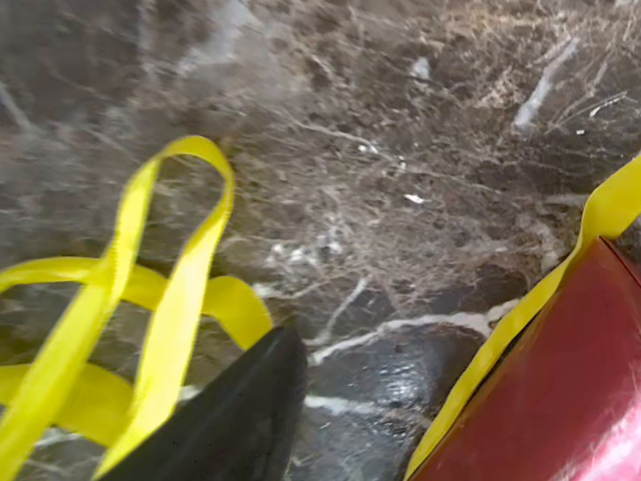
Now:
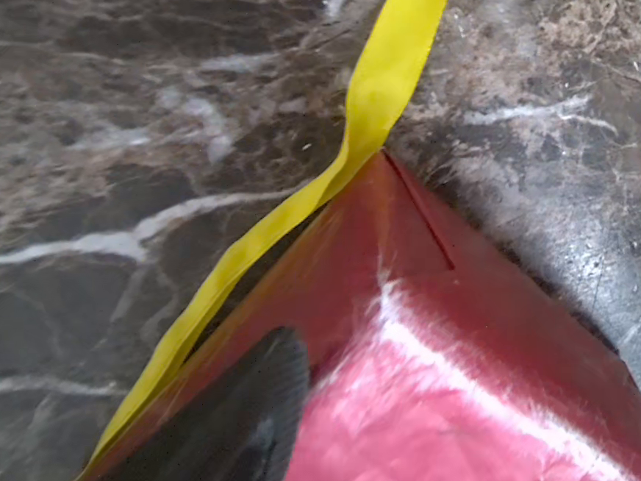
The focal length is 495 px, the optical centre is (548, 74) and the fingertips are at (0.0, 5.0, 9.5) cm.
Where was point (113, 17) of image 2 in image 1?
[500, 161]
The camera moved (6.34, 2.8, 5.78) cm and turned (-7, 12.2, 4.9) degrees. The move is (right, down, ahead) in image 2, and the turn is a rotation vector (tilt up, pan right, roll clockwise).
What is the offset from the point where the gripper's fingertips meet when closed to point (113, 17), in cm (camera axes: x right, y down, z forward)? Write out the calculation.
Same point in image 1: (500, 161)
Lens distortion: small
With the camera's turn undone = (500, 161) rotated by (7, -12.2, -4.9) degrees = (397, 110)
Parallax in x = 397 - 113 = 284 px
Pixels from centre = 397 - 548 = -151 px
Depth = (focal length * move right - pixels from centre * move ahead) / parallax = (495 * 6.34 - (-151) * 5.78) / 284 = (3138.3 - (-872.78)) / 284 = 4011.08 / 284 = 14.1 cm
Right of the camera = (x - centre x) * depth / focal length = (113 - 548) * 14.1 / 495 = -12.4 cm
Down from the camera = (y - centre y) * depth / focal length = (17 - 74) * 14.1 / 495 = -1.6 cm
Offset = (right, down, depth) - fingertips = (-12.4, -1.6, 14.1) - (0.0, 5.0, 9.5) = (-12.4, -6.6, 4.6) cm
Is that point where the fingertips would close? no
